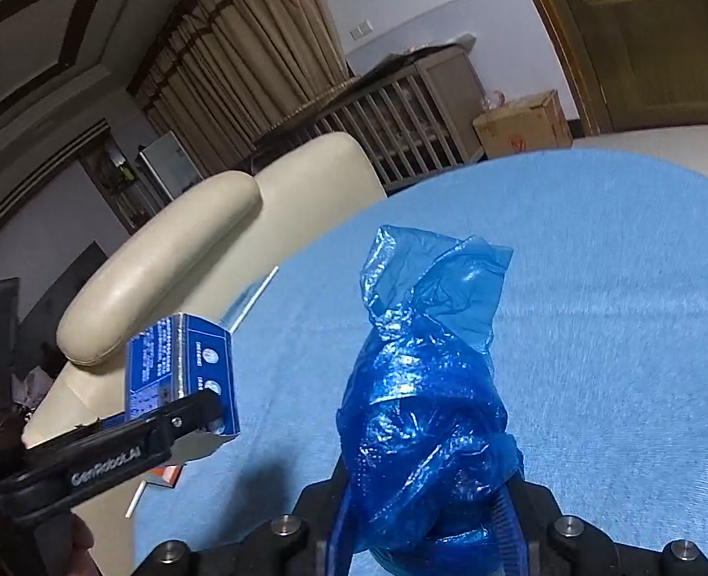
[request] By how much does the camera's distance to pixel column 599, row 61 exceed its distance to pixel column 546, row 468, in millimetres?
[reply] 1570
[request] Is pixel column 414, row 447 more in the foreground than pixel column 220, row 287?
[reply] Yes
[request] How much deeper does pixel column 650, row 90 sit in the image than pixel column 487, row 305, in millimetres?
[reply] 1551
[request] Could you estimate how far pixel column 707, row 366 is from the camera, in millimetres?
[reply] 178
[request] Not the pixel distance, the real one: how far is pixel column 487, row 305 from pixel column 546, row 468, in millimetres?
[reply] 148
